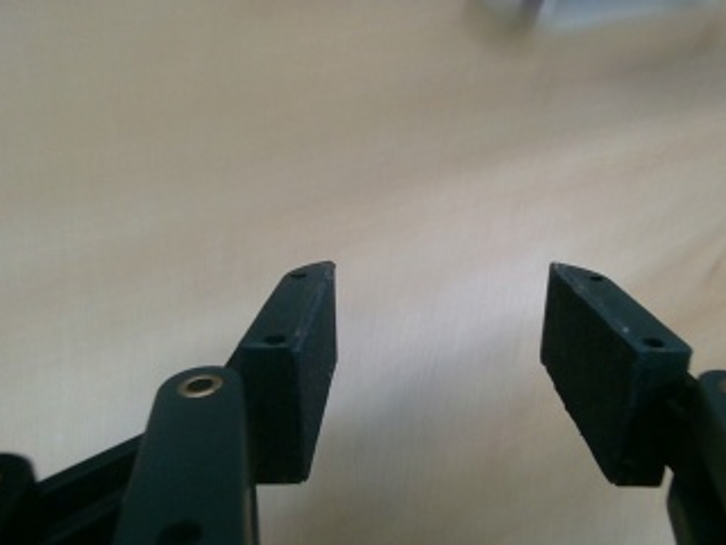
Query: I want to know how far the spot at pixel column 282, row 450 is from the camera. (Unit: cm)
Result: Around 7.7 cm.
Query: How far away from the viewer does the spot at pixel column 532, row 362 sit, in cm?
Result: Around 13.8 cm.
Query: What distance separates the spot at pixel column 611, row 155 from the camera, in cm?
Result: Around 19.2 cm.
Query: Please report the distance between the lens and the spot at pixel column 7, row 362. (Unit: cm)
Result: Around 13.5 cm.
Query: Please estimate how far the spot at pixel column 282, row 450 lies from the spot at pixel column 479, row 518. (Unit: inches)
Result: Around 2.5 in.
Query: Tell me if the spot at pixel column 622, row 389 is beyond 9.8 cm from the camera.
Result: No.
